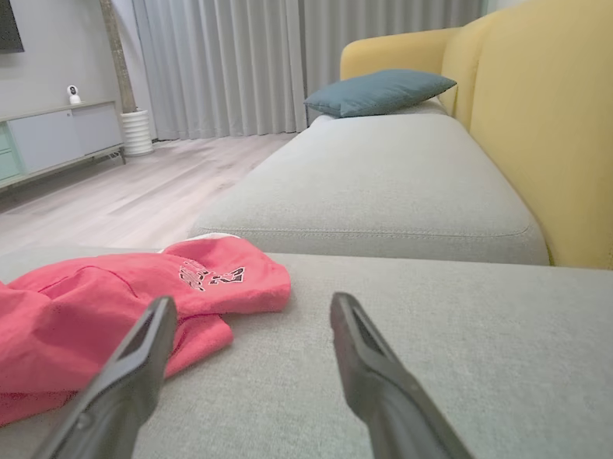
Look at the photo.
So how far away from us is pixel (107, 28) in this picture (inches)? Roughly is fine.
124
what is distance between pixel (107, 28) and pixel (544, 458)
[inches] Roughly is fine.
154
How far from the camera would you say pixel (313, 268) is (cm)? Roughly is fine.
39
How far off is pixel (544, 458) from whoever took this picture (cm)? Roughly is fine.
18
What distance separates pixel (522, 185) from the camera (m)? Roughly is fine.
0.75
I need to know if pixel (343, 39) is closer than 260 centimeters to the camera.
No
